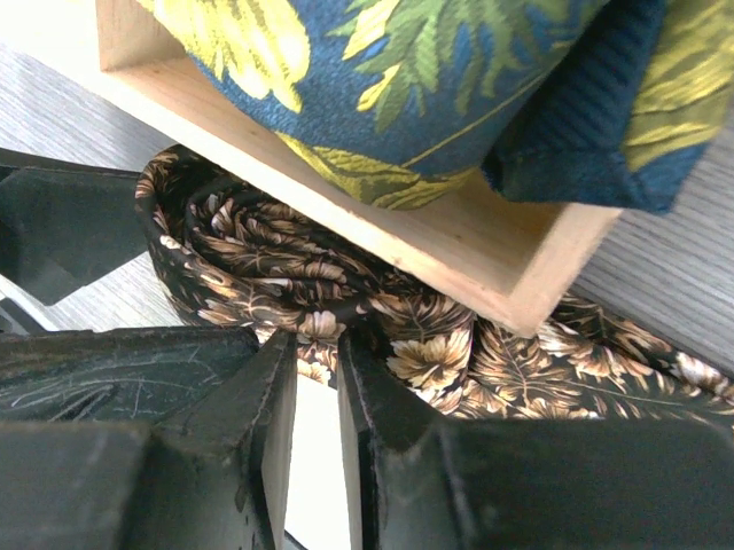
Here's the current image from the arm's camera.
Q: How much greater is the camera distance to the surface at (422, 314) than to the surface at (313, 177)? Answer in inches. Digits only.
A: 1.1
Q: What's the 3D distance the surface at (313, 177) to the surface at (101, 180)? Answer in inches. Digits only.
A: 4.0
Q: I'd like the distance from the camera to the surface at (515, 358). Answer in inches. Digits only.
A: 5.4
